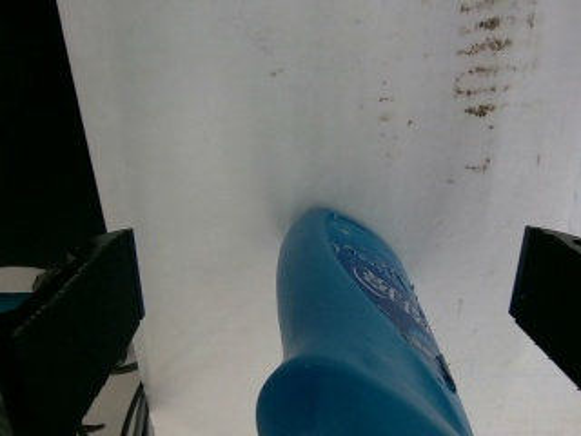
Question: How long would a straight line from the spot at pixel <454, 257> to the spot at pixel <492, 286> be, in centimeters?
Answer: ~3.5 centimeters

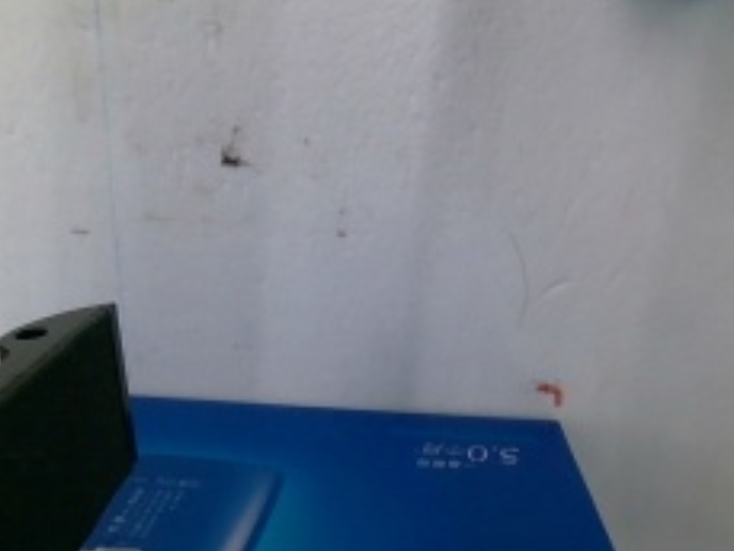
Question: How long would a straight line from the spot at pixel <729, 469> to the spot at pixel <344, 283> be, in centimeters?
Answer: ~15.7 centimeters

